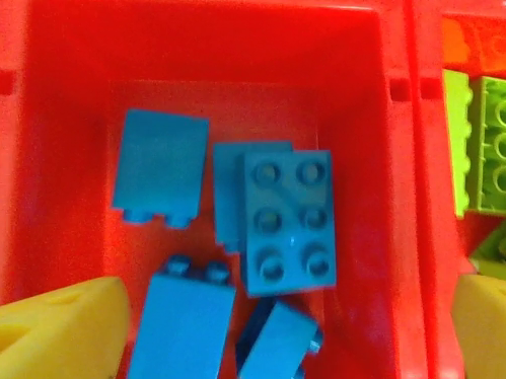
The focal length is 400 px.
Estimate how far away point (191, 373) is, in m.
0.144
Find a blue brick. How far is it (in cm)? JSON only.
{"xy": [158, 179], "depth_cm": 15.0}
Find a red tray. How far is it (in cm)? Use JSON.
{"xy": [300, 63], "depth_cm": 16.8}
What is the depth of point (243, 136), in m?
0.189
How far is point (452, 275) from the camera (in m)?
0.117
